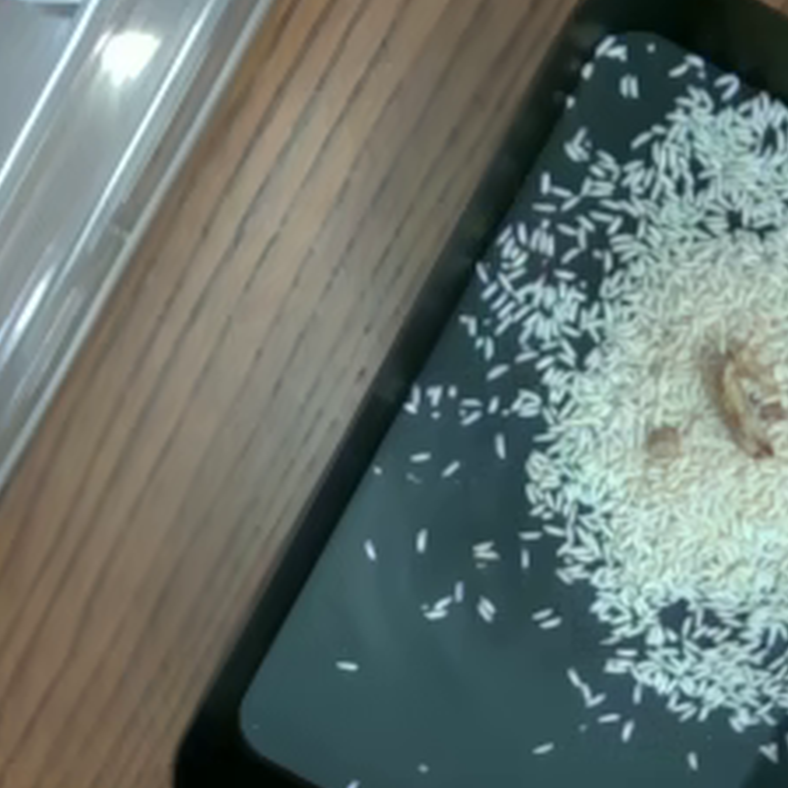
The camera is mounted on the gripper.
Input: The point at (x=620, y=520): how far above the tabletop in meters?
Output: Its height is 0.000m.
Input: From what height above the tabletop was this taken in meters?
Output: It's 0.336m up.
